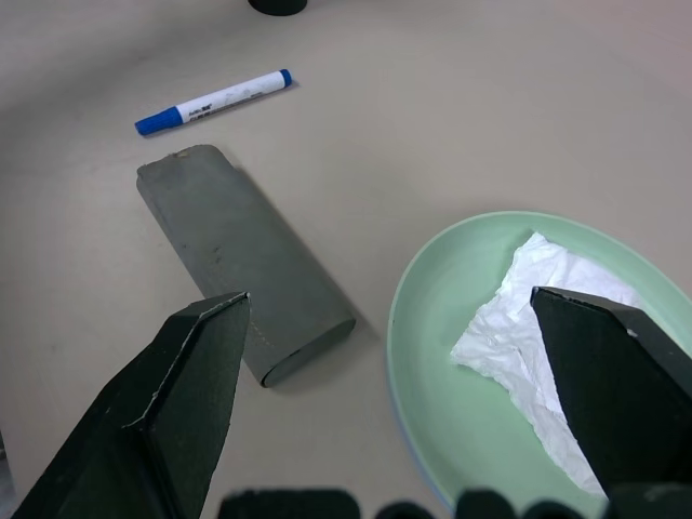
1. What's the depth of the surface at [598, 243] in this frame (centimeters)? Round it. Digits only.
27
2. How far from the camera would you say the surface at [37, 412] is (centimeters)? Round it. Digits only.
20
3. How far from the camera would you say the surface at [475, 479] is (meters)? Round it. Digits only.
0.20
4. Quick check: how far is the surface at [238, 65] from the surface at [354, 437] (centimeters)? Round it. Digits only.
30
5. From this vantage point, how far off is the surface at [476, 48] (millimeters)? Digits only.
405
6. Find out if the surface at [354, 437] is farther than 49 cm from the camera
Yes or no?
No
